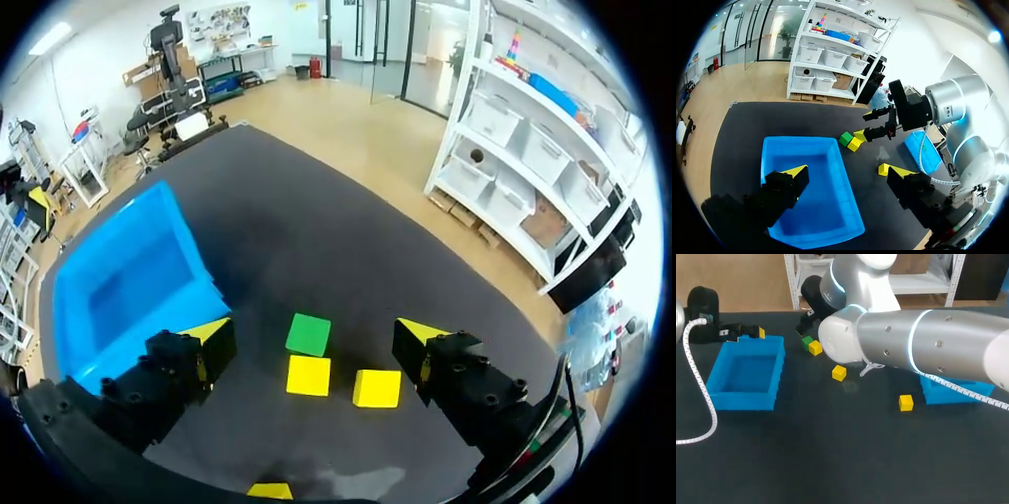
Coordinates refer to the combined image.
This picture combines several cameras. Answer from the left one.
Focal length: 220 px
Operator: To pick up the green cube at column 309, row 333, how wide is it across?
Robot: Just about 1.2 inches.
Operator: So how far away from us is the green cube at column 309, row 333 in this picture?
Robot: Depth: 6.2 inches.
